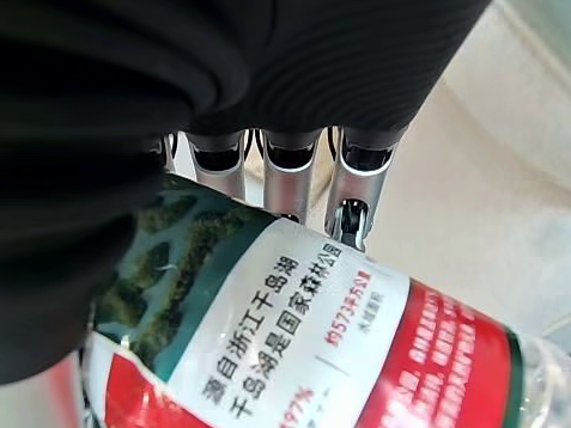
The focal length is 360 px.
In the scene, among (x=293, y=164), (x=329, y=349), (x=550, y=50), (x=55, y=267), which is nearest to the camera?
(x=55, y=267)

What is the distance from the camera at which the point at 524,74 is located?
32.0 centimetres

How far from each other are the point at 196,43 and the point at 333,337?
0.189ft

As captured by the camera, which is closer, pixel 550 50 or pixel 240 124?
pixel 240 124

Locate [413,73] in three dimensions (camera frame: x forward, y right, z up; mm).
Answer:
(70, 23, 25)

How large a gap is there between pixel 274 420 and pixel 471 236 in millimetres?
378

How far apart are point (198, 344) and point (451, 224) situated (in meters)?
0.386

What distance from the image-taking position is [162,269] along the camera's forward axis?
80 mm

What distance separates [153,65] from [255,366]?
0.055 m

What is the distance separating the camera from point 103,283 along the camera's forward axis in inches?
2.93

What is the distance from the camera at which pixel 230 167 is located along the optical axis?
135 millimetres

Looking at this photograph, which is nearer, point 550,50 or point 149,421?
point 149,421

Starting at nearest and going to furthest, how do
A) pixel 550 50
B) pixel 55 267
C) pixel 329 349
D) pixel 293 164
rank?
pixel 55 267
pixel 329 349
pixel 293 164
pixel 550 50

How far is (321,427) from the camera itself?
0.208 ft

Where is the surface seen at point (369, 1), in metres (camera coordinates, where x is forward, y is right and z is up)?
(0.055, 0.012, 0.029)

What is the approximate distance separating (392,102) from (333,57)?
0.064 ft

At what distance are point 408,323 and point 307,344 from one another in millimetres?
23

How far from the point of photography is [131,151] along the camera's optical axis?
0.173 feet

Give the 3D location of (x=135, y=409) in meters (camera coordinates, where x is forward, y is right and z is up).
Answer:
(0.069, -0.031, -0.040)

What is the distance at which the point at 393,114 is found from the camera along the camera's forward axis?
83 millimetres

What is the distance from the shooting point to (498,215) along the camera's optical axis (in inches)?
14.54

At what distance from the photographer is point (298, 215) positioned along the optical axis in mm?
153

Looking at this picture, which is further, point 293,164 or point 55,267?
point 293,164
